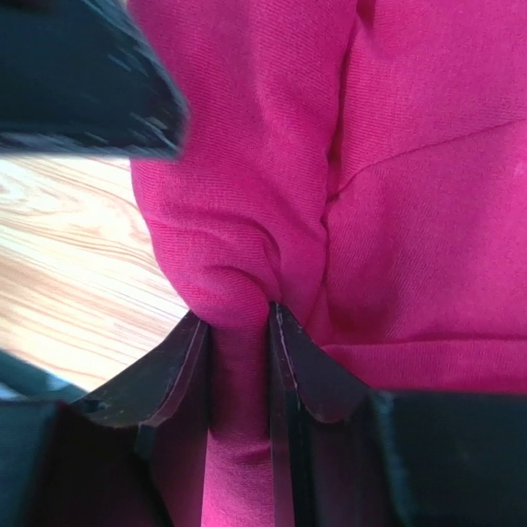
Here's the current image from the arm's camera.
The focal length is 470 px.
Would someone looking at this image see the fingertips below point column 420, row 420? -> No.
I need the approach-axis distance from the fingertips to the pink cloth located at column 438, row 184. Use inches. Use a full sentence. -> The forward distance from the fingertips along the gripper's axis to the pink cloth is 0.7 inches.
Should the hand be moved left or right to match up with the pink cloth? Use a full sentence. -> To line up with the pink cloth, the gripper must shift right.
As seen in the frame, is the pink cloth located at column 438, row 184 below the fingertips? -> No.
